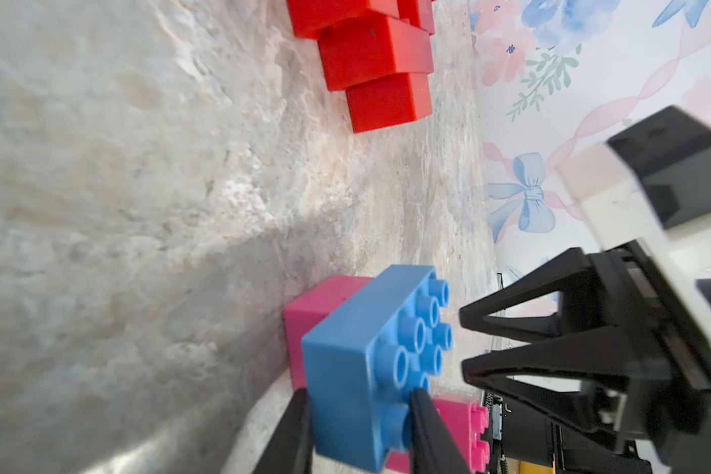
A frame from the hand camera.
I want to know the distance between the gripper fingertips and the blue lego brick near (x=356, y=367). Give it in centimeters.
2.2
